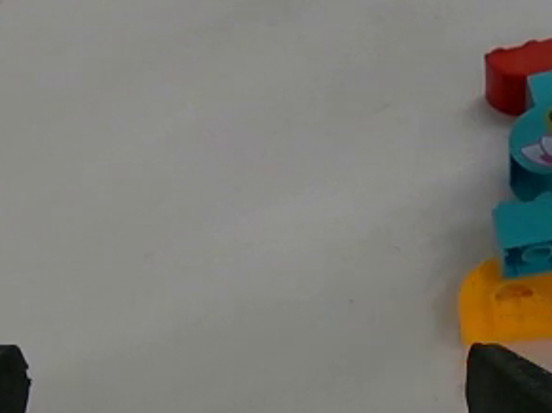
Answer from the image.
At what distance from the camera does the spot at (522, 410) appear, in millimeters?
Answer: 115 millimeters
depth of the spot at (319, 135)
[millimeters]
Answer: 409 millimeters
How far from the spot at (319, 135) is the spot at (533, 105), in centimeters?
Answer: 11.3 centimeters
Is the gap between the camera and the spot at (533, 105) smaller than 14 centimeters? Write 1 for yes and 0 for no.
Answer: 0
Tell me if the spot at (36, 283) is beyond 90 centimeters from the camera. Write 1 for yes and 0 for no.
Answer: 0
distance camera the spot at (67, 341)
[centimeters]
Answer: 38.1 centimeters
